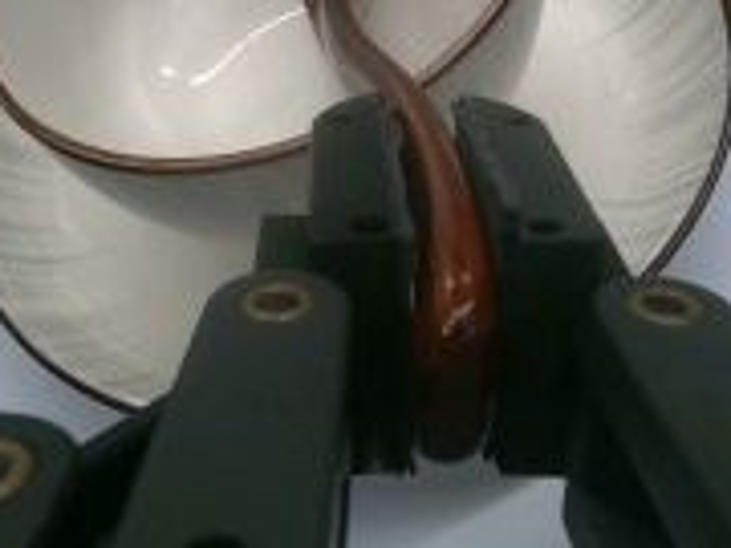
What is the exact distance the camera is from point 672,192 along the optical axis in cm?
17.4

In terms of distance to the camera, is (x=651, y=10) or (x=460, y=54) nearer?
(x=460, y=54)

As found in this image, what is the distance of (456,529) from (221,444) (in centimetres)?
12.2

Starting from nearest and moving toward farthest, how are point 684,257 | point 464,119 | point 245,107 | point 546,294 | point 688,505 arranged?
1. point 688,505
2. point 546,294
3. point 464,119
4. point 684,257
5. point 245,107

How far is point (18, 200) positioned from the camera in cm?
20.7

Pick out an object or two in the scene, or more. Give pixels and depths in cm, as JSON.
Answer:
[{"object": "matching cream round saucer", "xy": [659, 54], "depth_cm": 19.6}, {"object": "glossy brown curved spoon", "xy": [452, 286], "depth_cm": 9.1}]

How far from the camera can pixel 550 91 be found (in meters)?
0.211

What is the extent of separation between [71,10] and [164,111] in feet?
0.105

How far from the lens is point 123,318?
196 millimetres

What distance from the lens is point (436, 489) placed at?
180 millimetres

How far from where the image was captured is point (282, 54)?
219 mm

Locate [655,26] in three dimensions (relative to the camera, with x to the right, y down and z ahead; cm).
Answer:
(6.7, -5.7, 19.9)

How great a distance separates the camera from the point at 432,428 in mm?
93

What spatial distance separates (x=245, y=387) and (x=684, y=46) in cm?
15.6

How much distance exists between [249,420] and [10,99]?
107 mm

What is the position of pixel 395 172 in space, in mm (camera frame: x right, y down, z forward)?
(3, -11, 98)

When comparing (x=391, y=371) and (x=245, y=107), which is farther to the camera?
(x=245, y=107)

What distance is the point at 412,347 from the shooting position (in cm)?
9.0
